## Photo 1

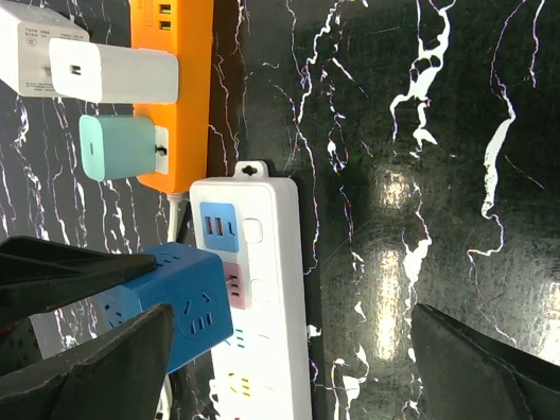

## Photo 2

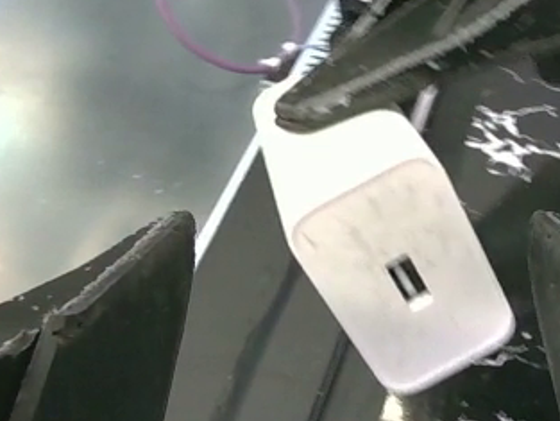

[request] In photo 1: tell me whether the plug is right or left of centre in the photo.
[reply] left
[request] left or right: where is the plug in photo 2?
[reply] right
